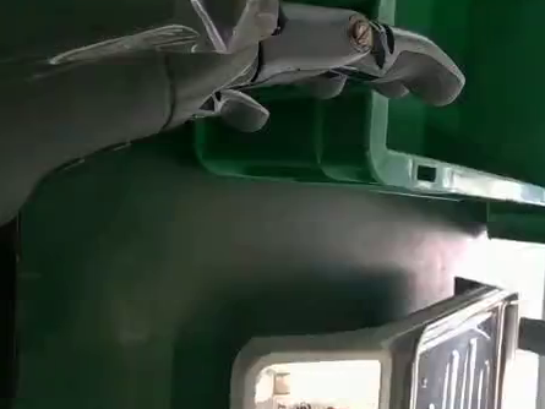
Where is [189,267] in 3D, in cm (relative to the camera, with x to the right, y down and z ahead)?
(-4.4, 3.4, 29.4)

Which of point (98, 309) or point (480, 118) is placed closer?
point (98, 309)

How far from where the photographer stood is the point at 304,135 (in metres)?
0.23

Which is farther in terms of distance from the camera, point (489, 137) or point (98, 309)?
point (489, 137)

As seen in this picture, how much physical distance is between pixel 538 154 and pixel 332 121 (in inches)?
14.42

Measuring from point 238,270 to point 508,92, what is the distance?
14.12 inches

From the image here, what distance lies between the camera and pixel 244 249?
1.069 ft

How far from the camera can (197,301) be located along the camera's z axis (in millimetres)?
301

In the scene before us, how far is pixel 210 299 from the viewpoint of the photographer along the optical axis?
30.8 cm

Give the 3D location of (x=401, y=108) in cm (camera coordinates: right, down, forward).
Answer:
(11.4, -8.4, 45.7)

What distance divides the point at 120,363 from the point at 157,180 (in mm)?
91

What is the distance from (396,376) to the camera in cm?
31.9

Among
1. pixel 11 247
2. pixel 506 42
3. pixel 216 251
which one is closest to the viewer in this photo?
pixel 11 247

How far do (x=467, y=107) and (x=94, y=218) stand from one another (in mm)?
422

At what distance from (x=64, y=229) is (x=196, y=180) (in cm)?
7.6

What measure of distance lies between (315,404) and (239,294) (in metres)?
0.08

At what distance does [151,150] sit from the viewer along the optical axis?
270 millimetres

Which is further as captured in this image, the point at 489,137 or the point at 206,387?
the point at 489,137

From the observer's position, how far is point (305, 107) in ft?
0.75

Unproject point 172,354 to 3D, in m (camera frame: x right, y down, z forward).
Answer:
(-0.052, 0.079, 0.291)

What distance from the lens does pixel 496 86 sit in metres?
0.52

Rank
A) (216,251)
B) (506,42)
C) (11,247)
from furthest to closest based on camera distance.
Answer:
(506,42) > (216,251) > (11,247)

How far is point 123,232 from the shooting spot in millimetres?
263
